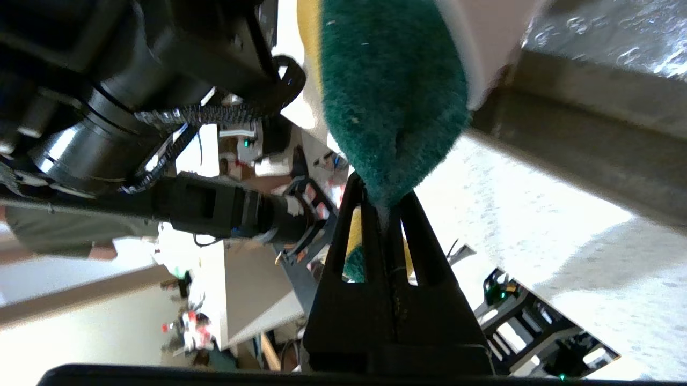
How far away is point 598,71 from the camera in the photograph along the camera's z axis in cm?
38.9

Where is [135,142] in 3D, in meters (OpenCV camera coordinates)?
(-0.110, -0.027, 0.181)

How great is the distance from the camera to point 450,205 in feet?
1.128

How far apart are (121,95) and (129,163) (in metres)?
0.051

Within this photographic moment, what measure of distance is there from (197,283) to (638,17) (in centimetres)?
186.1

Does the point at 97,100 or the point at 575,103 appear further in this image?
the point at 575,103

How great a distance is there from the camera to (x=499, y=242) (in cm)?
30.5

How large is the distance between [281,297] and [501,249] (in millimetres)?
1765

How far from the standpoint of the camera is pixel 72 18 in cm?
13.9

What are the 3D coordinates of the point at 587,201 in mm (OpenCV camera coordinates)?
(172, 6, 240)

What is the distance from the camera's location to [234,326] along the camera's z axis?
1666 mm

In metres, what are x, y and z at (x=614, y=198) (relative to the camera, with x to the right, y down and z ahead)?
(0.183, 0.004, 0.229)

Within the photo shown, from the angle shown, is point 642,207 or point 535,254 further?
point 535,254

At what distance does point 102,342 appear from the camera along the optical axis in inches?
122.94

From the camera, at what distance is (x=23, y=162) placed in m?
0.189

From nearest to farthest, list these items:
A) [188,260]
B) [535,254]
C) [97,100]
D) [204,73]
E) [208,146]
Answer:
[204,73], [97,100], [535,254], [208,146], [188,260]

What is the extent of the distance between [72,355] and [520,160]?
3.996 m

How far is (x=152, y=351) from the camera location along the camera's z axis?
3.306 meters

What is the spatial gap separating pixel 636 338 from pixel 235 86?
0.298 metres

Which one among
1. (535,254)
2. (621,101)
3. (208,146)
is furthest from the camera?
(208,146)

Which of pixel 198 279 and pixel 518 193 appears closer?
pixel 518 193

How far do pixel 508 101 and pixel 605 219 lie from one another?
29.1 cm

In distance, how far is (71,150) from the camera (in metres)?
0.181
